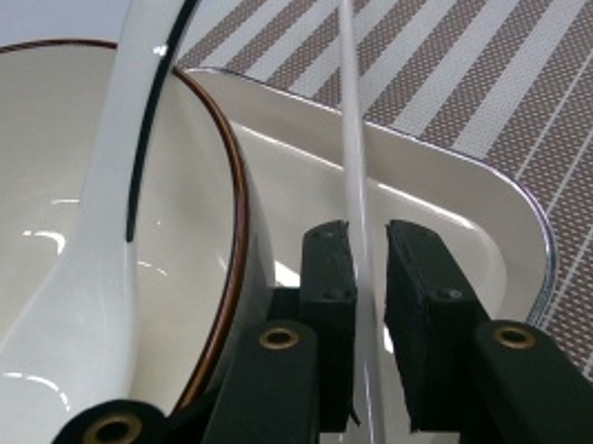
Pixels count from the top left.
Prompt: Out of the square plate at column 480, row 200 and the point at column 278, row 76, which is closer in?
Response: The square plate at column 480, row 200.

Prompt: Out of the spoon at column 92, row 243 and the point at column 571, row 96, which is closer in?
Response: The spoon at column 92, row 243.

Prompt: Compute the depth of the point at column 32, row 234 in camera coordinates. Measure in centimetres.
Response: 12.7 centimetres.

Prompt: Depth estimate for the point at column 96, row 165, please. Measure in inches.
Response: 4.1 inches.

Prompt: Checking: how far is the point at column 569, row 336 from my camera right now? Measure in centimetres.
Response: 11.8 centimetres.

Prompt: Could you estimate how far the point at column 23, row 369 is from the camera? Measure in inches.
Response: 4.8 inches.

